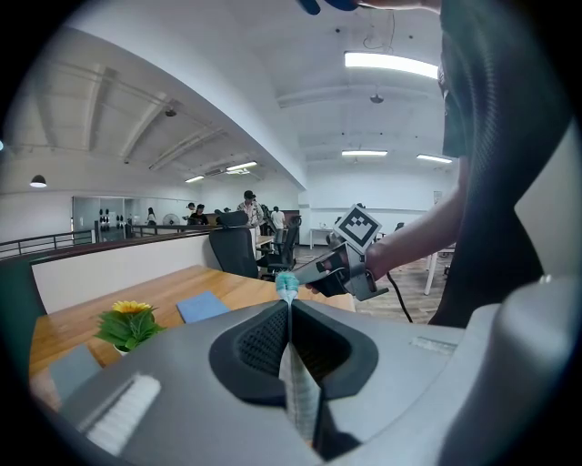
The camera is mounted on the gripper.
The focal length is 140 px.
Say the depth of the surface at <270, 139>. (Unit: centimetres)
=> About 197.5 centimetres
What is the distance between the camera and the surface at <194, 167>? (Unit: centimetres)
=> About 454.2 centimetres
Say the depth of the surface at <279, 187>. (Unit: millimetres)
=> About 4843 millimetres
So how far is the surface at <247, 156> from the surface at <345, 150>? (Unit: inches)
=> About 120.7 inches
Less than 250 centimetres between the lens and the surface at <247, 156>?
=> No
